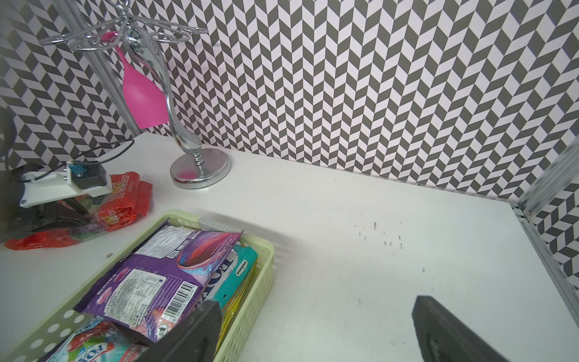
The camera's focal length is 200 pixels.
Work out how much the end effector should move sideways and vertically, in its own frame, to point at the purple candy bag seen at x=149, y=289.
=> left: 7.9 inches, down: 5.4 inches
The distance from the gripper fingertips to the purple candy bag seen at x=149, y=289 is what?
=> 10.6 inches
